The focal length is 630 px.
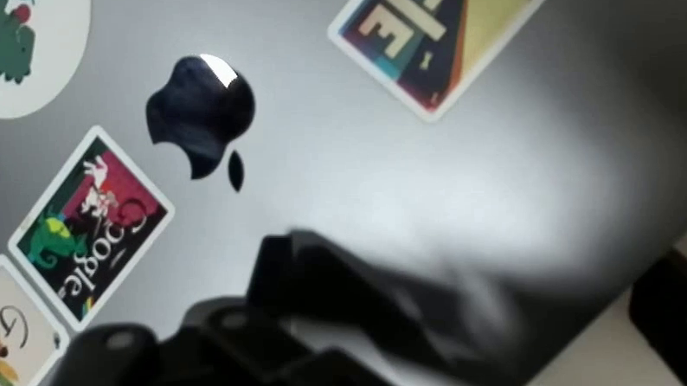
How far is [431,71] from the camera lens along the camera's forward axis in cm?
14.5

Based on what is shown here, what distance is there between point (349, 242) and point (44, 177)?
96mm

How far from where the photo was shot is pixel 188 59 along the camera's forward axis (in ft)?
0.554

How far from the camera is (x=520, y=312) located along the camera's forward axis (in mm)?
138

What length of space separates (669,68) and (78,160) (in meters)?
0.152

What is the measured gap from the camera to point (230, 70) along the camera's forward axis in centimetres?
16.4

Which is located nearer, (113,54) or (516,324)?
(516,324)

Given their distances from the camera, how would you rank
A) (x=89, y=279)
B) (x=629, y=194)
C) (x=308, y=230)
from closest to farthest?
(x=629, y=194)
(x=308, y=230)
(x=89, y=279)

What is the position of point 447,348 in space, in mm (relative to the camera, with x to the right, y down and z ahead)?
(23, 35, 142)

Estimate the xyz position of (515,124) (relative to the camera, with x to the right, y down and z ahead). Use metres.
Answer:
(0.038, -0.015, 0.139)

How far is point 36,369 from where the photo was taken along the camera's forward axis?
18.2cm

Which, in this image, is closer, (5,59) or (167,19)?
(167,19)

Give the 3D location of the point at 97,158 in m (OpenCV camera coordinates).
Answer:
(-0.069, -0.010, 0.178)

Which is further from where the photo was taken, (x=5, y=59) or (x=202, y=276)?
(x=5, y=59)

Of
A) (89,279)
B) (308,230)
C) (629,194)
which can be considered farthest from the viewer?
(89,279)

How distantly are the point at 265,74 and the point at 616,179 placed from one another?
86 millimetres

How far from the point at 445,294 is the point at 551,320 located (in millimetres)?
23

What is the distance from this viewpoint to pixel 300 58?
0.157 meters

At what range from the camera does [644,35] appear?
5.16 inches

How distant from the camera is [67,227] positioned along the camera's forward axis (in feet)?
0.593

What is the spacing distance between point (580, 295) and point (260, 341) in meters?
0.069

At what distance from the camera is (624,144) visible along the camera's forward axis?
13.2 cm
